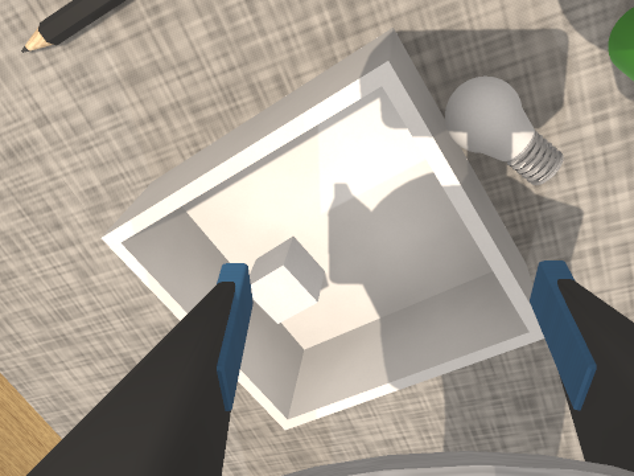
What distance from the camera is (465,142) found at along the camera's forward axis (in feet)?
0.67

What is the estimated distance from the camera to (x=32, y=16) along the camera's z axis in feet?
0.75

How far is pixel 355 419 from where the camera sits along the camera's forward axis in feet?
1.08

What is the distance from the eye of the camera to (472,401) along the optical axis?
1.011 ft

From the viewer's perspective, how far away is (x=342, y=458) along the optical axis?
0.35 m

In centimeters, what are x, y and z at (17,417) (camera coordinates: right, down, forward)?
(-88.0, 52.7, 163.6)

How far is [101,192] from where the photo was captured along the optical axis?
0.884ft

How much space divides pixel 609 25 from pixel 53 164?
0.812 ft

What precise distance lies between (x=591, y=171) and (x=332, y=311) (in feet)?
0.46

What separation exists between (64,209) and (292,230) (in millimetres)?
117

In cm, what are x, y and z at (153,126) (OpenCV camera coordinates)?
(-7.3, -5.0, 24.6)

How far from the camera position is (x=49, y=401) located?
363 millimetres

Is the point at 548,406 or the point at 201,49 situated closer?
the point at 201,49

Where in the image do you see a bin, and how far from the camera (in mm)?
[354,226], 255 mm

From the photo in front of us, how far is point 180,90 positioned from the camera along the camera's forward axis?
0.773ft

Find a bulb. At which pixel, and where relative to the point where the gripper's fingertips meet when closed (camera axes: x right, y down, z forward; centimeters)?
(499, 128), offset (5.0, -5.0, 7.3)

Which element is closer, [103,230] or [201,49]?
[201,49]

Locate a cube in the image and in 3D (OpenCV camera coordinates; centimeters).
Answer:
(285,280), at (-1.4, 1.9, 24.6)

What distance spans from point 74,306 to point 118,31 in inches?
6.34

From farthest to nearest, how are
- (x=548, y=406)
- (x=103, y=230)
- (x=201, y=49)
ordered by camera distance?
(x=548, y=406) > (x=103, y=230) > (x=201, y=49)
